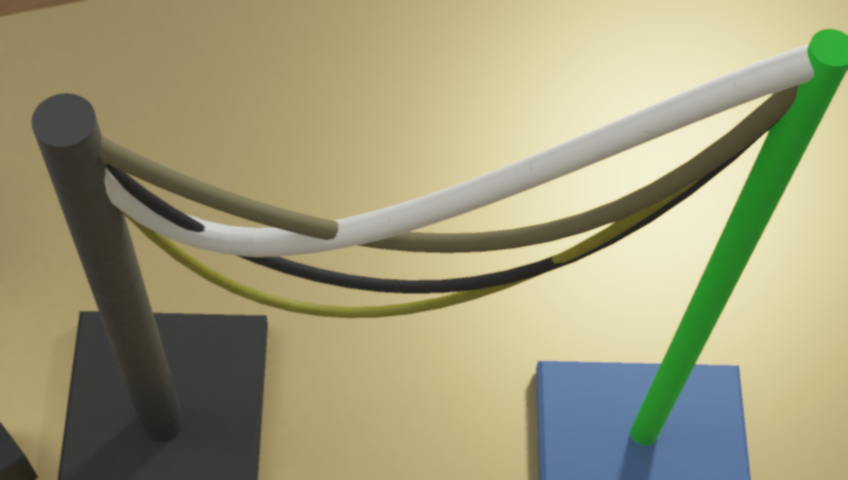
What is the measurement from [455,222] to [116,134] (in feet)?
0.625

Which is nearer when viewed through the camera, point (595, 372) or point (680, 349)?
point (680, 349)

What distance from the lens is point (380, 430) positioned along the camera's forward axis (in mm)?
718

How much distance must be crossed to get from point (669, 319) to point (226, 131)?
25.8 centimetres

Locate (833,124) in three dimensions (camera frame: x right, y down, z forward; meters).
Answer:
(0.228, -0.064, 0.814)

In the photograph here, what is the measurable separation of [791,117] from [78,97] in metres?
0.225

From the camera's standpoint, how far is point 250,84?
0.811m

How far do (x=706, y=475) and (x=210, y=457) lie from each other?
23.7cm

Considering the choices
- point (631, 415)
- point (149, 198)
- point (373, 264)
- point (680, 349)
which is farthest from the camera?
point (373, 264)

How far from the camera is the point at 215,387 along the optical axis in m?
0.709

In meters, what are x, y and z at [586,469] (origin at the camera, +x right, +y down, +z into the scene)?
(0.078, 0.110, 0.697)

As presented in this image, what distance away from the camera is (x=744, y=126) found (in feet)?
1.518

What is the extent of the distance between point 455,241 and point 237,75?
317 mm

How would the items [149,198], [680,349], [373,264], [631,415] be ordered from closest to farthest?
[149,198] < [680,349] < [631,415] < [373,264]

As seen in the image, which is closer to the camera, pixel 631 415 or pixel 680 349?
pixel 680 349

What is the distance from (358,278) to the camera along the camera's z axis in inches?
22.18

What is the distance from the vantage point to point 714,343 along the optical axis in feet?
2.452

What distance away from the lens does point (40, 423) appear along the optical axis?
0.712m

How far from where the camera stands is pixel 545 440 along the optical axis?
70.3 centimetres

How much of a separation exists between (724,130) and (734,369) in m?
0.151

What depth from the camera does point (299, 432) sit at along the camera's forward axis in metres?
0.716

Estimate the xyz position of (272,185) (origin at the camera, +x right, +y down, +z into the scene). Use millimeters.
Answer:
(-81, -29, 781)

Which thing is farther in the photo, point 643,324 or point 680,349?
point 643,324
